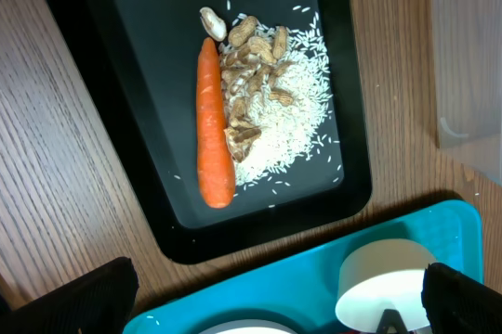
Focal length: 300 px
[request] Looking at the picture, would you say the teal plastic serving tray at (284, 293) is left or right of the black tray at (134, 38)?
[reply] right
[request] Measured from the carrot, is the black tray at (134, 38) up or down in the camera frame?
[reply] up
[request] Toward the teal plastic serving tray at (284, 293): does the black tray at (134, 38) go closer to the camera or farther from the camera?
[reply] farther
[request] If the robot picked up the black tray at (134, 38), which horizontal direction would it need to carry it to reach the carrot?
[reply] right
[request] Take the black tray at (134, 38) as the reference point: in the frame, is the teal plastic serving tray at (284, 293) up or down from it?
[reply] down
